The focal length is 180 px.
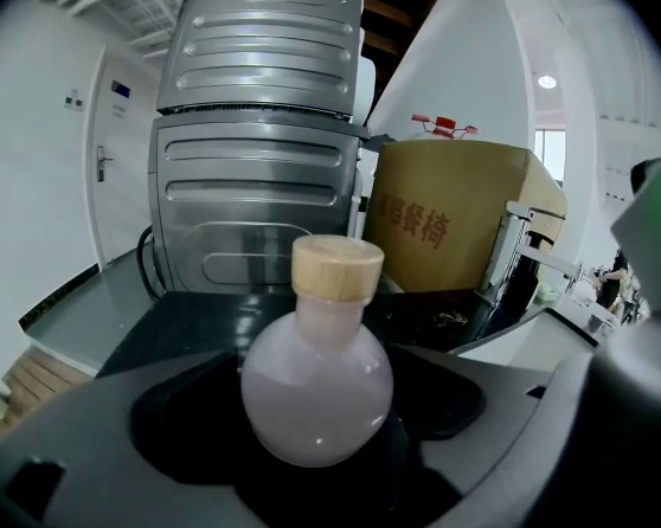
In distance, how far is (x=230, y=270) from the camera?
0.42m

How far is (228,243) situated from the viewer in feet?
1.28

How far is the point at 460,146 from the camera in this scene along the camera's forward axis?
32.1cm

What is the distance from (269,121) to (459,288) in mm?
549

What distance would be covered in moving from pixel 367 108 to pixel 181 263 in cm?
64.9

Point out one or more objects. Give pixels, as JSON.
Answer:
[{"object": "round pale-pink bottle", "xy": [316, 396]}]

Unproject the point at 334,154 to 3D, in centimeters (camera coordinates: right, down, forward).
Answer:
(1.3, -25.2, 37.3)

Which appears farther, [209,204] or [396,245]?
[396,245]

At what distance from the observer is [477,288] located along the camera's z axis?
274 mm

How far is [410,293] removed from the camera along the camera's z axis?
0.797 ft

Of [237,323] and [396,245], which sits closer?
[237,323]

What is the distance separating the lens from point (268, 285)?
465mm

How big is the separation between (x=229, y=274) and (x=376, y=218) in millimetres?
565

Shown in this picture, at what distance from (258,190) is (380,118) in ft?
6.47

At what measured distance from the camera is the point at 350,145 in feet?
1.22

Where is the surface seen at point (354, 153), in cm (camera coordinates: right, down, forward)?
(6.1, -26.3, 38.4)

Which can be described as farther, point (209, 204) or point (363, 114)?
point (363, 114)

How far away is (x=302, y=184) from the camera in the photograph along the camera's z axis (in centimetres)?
38.4
